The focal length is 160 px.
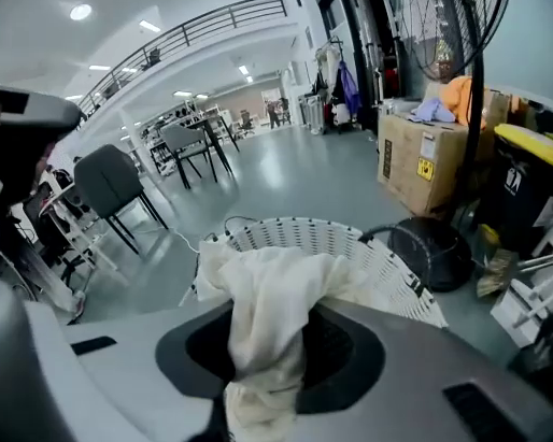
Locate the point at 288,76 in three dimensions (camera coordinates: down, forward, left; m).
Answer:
(-4.223, 3.792, -0.392)

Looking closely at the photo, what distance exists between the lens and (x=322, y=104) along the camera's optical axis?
234.7cm

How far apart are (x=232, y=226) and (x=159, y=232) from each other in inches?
31.73

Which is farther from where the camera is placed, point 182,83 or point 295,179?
point 182,83

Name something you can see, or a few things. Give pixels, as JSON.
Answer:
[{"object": "yellow-lidded bin", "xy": [535, 150]}]

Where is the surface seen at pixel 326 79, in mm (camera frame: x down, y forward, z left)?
(-2658, 2384, -965)

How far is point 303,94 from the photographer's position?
3.33 m

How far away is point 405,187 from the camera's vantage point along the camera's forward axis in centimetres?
79.5

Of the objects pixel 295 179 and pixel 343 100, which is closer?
pixel 295 179

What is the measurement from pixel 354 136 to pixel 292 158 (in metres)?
1.17

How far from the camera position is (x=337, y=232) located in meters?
0.31

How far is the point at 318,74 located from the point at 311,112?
896 mm

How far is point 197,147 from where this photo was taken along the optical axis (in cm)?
172.0

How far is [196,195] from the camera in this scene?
1766mm

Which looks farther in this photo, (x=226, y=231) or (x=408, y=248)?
(x=226, y=231)

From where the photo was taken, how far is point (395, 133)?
0.72 m

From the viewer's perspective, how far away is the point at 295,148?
2.25m

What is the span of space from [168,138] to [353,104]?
2.56m
